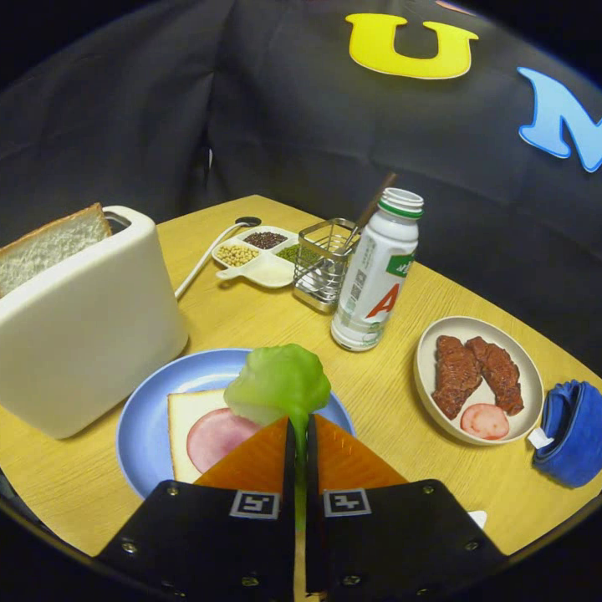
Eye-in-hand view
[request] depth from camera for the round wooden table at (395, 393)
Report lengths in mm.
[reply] 261 millimeters
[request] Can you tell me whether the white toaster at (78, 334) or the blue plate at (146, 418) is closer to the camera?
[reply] the white toaster
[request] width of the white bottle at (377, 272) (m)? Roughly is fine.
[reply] 0.06 meters
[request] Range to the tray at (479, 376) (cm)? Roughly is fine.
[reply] 26 centimeters
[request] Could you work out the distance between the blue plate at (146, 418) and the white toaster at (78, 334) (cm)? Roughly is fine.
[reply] 10 centimeters
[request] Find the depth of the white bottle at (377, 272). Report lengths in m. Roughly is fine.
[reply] 0.24 meters
